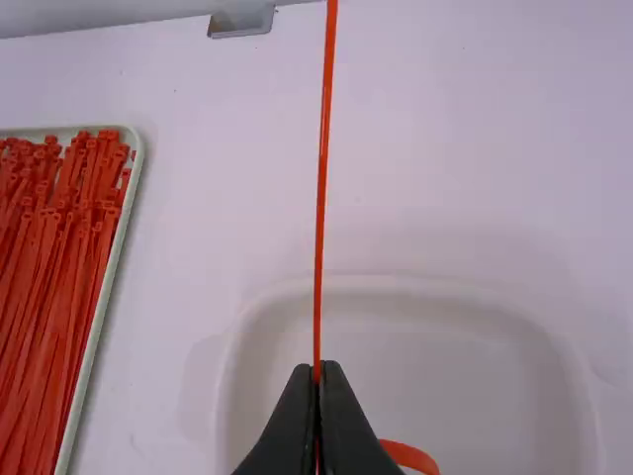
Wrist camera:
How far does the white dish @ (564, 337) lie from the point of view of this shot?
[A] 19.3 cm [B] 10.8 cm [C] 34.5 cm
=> A
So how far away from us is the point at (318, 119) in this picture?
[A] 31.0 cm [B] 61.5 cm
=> A
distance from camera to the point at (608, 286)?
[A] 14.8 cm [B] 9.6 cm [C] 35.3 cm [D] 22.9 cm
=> D
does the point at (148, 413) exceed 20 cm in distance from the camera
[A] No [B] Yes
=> B
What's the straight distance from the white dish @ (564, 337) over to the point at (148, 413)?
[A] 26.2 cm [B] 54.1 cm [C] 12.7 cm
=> A
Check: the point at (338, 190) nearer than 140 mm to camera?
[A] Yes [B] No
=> B
